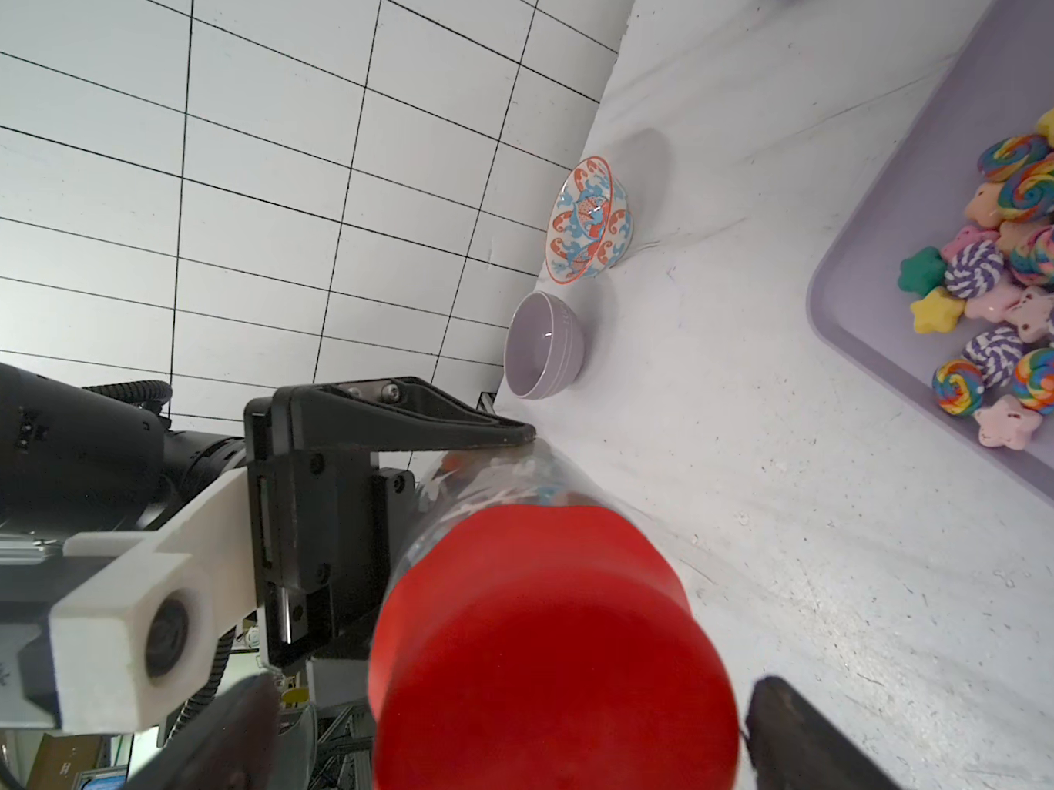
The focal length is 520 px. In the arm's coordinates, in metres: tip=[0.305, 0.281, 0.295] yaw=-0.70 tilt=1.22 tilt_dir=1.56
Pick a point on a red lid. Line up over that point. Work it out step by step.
Red lid: at (554, 703)
Spot straight below the gripper: (513, 704)
Gap right in the picture ≈ 0.018 m
Gap up in the picture ≈ 0.002 m
Picture right, in the arm's axes = (cos(yaw), sin(yaw)) = (cos(-0.70), sin(-0.70)) = (0.765, -0.644)
Picture up, in the arm's axes = (-sin(yaw), cos(yaw)) = (0.644, 0.765)
Move = gap right × picture right + gap up × picture up = 0.018 × (0.765, -0.644) + 0.002 × (0.644, 0.765) = (0.015, -0.010) m
Target = tip + move = (0.305, 0.281) + (0.015, -0.010) = (0.320, 0.271) m
Distance to move = √(0.015² + (-0.010)²) = 0.018 m
Lined up before the move (within 0.02 m)? 0.018 < 0.02, so yes
